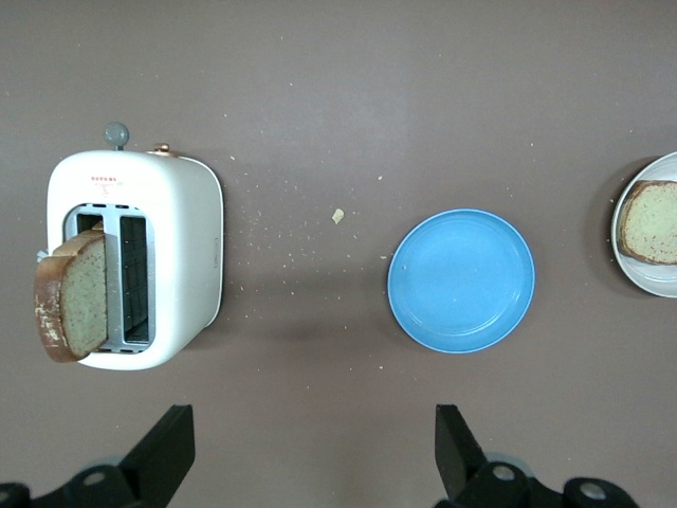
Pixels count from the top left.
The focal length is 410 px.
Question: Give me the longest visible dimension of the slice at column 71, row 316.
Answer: 4.2 in

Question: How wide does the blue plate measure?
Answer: 7.7 in

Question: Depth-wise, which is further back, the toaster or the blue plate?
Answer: the blue plate

